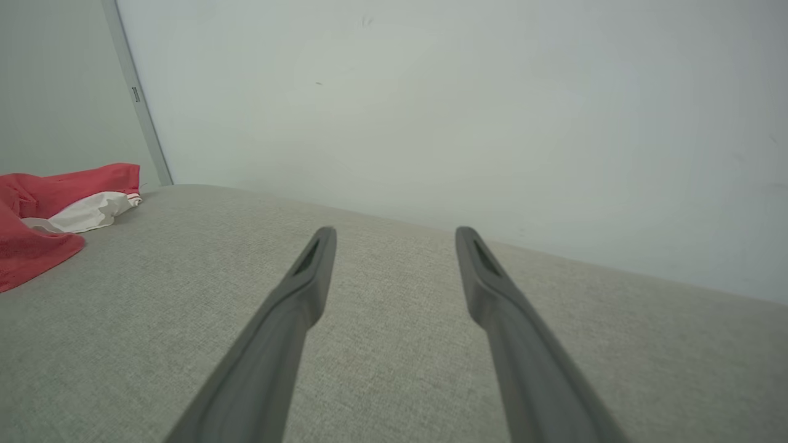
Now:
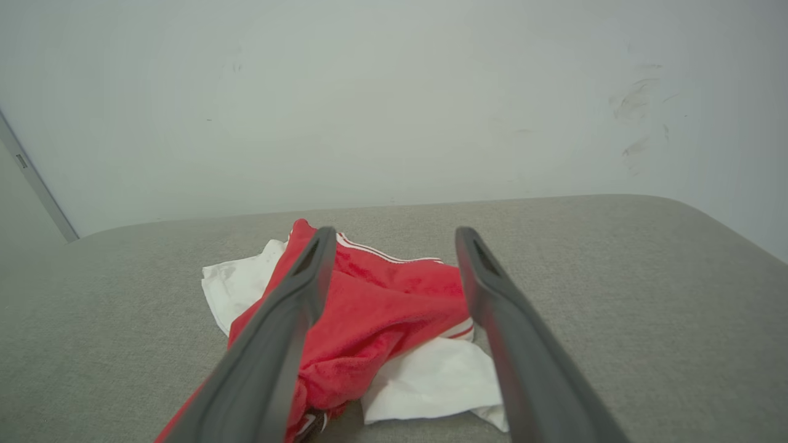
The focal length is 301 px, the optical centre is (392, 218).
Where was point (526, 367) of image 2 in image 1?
on the gripper
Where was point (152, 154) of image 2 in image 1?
[253, 112]
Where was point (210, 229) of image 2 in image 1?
[288, 220]
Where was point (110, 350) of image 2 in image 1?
[81, 409]
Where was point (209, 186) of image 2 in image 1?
[302, 160]
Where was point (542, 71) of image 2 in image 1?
out of view
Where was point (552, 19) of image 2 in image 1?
out of view
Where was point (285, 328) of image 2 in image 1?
on the gripper
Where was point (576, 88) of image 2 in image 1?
out of view
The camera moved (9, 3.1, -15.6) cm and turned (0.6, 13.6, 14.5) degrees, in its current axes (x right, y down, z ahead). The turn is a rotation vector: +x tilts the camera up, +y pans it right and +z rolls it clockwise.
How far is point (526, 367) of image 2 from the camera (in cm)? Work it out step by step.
Match in image 1: it moves with the camera, so can't triangulate
Depth by eye ≈ 6.2 cm
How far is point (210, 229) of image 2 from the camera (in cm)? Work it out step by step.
Match in image 1: (288, 220)
Lens distortion: small
With the camera's turn undone = (288, 220) rotated by (-0.6, -13.6, -14.5) degrees = (205, 262)
Shift in y = 262 − 229 = 33 px
Pixels from centre = 262 − 218 = 44 px
Depth = (focal length × move down − pixels from centre × move ahead) / shift = (301 × 3.1 − 44 × (-15.6)) / 33 = (933.1 − (-686.4)) / 33 = 1619.5 / 33 = 49.1 cm
